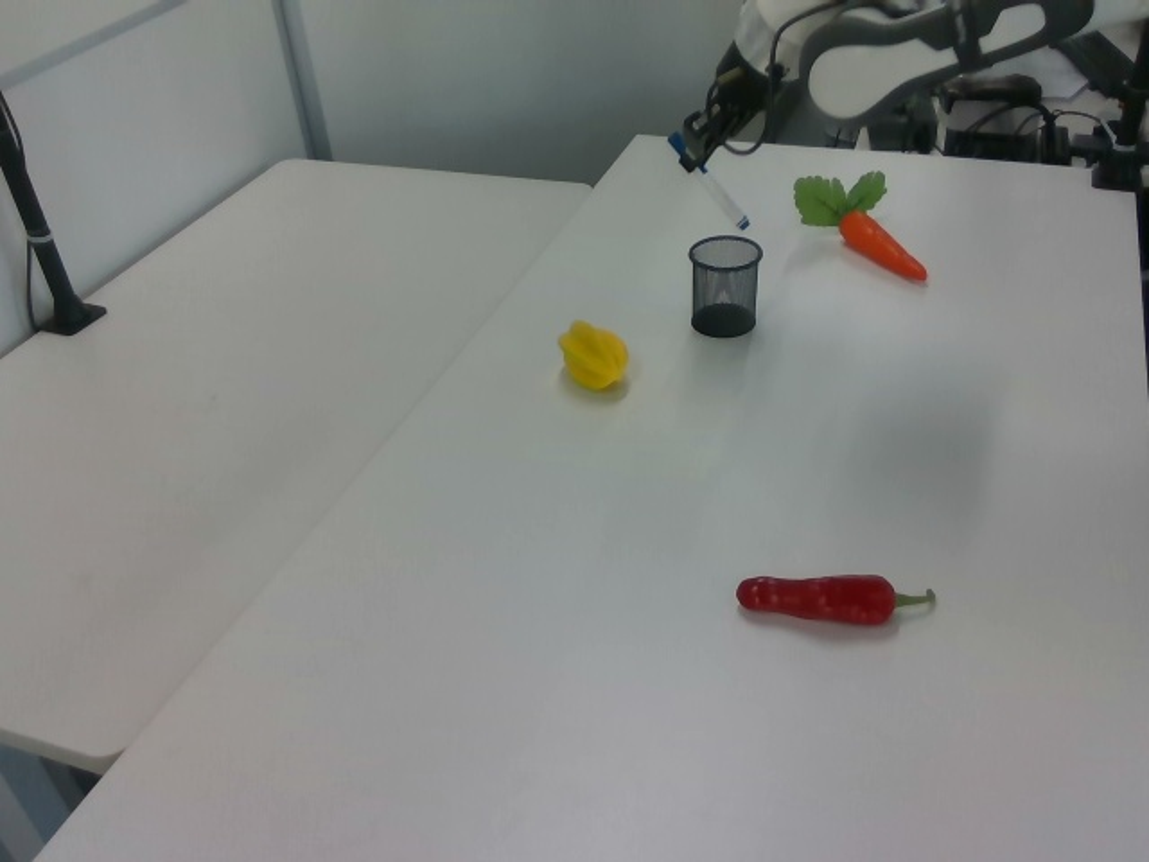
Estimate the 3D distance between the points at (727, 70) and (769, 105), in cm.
6.0
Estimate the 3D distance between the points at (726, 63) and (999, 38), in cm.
32.0
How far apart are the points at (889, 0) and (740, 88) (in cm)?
18.9
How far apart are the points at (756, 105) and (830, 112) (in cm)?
16.7
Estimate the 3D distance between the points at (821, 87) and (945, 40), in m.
0.12
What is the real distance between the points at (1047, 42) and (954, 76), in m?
0.08
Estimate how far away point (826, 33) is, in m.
1.00
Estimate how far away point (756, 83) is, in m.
1.16
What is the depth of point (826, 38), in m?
1.00
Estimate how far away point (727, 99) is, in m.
1.19
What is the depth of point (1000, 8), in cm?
91.7
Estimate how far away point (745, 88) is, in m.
1.17
